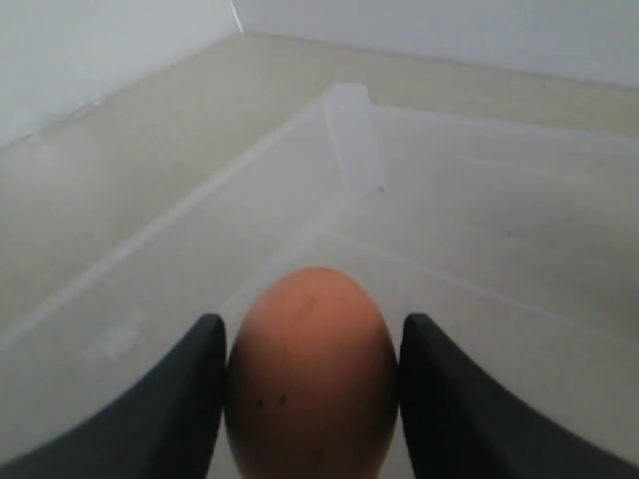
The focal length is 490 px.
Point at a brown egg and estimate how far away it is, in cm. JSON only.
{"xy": [312, 404], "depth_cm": 9.5}
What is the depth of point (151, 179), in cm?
40.4
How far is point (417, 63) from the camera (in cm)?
43.9
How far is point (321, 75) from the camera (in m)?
0.485
